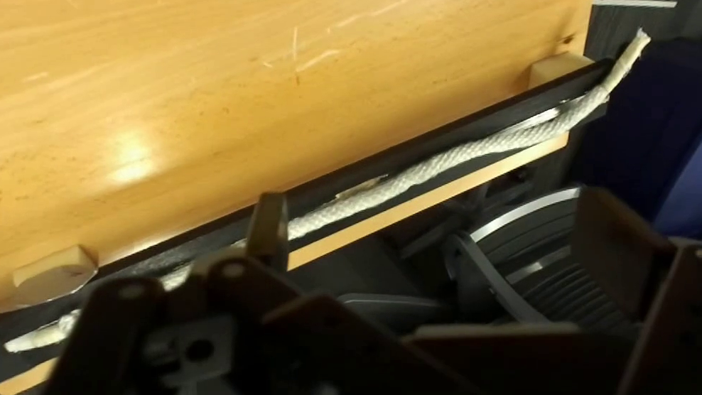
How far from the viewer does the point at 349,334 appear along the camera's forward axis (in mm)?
86

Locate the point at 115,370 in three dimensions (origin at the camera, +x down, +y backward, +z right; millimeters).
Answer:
(27, -83, -37)

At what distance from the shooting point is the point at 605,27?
62.05 inches

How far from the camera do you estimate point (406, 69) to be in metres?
0.501

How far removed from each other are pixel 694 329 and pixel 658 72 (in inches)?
71.41

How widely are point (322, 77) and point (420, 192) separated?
0.179 meters

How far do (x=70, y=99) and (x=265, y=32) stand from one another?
157 mm

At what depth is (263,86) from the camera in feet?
1.481

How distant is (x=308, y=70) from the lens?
45.9 centimetres

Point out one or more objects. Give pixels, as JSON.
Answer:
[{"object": "rope", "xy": [412, 177]}]

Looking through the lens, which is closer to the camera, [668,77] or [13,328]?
[13,328]

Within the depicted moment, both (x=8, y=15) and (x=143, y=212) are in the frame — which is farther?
(x=143, y=212)

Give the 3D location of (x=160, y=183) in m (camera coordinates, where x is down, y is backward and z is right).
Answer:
(-0.012, -0.462, -0.168)

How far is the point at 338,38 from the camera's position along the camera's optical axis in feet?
1.489

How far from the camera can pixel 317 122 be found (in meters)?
0.493

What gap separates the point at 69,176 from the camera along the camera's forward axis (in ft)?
1.405

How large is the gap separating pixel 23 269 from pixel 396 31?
1.288 ft

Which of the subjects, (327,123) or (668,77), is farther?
(668,77)
